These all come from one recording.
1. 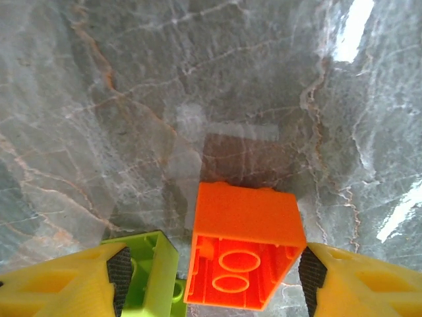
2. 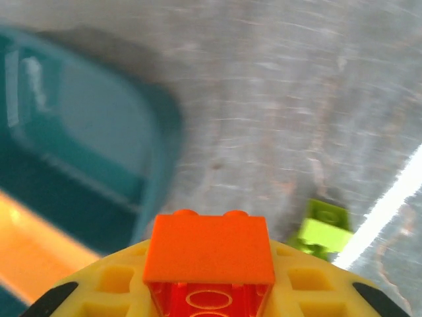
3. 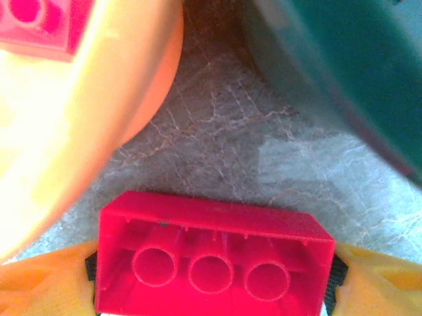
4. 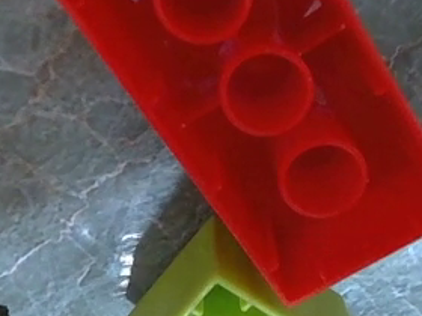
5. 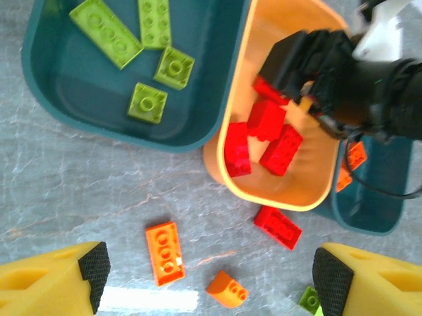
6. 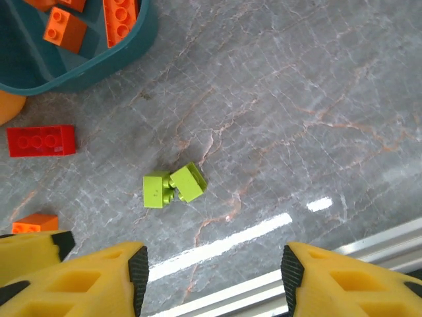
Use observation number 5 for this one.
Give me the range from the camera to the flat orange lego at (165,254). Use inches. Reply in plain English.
The z-distance from the camera to the flat orange lego at (165,254) is 11.1 inches.
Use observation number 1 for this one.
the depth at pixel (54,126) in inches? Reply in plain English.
Pixel (54,126) lies at roughly 3.1 inches from the camera.
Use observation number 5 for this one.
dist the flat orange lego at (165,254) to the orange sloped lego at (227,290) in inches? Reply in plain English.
The segment joining the flat orange lego at (165,254) and the orange sloped lego at (227,290) has a length of 3.3 inches.
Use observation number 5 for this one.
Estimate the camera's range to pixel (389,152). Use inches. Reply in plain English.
Looking through the camera, pixel (389,152) is about 16.2 inches away.
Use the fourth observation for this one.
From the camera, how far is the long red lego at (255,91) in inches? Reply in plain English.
The depth of the long red lego at (255,91) is 3.3 inches.
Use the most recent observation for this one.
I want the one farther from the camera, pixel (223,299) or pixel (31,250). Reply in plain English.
Of pixel (223,299) and pixel (31,250), the one sitting further away is pixel (223,299).
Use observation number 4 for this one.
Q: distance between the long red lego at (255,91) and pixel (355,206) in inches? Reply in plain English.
A string stretched from the long red lego at (255,91) to pixel (355,206) would measure 1.0 inches.
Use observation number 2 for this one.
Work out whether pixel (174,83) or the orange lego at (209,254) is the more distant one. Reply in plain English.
Of pixel (174,83) and the orange lego at (209,254), the more distant from the viewpoint is pixel (174,83).
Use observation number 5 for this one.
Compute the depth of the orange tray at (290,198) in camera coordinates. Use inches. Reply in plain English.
From the look of it, the orange tray at (290,198) is 12.7 inches from the camera.
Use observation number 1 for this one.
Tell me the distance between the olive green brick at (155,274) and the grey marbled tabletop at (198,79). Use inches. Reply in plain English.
As the crow flies, the olive green brick at (155,274) to the grey marbled tabletop at (198,79) is 2.9 inches.
